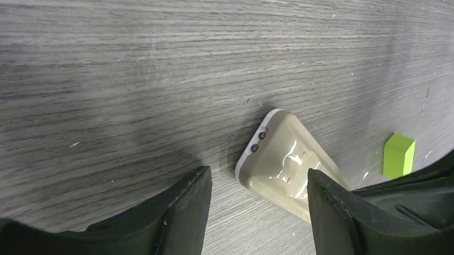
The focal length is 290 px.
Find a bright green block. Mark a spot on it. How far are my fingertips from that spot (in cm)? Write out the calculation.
Where the fingertips would meet: pixel (256, 172), depth ≈ 14.9 cm
Bright green block: pixel (400, 144), depth ≈ 31.4 cm
Ahead = object depth - fingertip depth = 31.4 - 14.9 = 16.5 cm
Right of the fingertips ≈ 15.3 cm
Down from the fingertips ≈ -1.0 cm
Distance = sqrt(ahead^2 + right^2 + down^2) = sqrt(16.5^2 + 15.3^2 + (-1.0)^2) = 22.5 cm
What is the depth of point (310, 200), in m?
0.136
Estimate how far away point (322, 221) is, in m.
0.109
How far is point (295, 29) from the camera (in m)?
0.164
